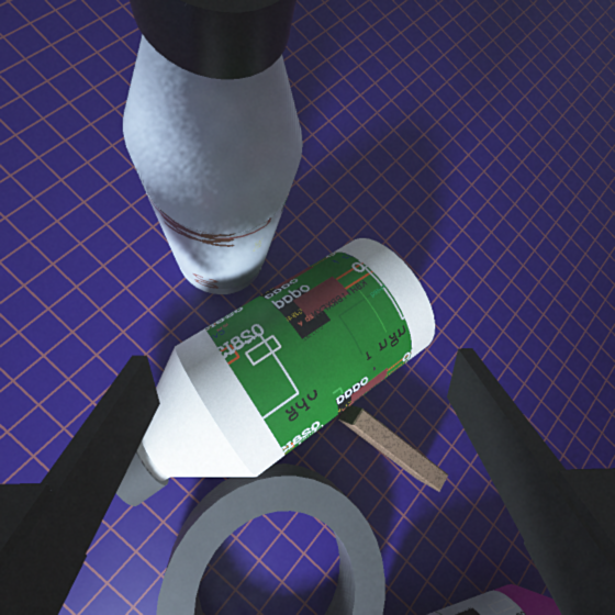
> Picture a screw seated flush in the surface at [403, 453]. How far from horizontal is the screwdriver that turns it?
Around 89 deg.
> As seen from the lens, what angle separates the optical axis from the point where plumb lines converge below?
Around 16 deg.
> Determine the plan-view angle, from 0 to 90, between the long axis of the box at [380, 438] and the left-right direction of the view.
Around 36 deg.
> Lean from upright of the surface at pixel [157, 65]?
Around 21 deg.
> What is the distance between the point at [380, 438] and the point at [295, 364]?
Around 8.0 centimeters.
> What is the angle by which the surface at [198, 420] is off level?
Around 36 deg.
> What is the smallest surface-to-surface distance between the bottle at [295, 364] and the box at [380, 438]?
Around 1.1 centimeters.
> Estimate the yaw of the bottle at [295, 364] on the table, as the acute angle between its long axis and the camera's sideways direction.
Around 34 deg.
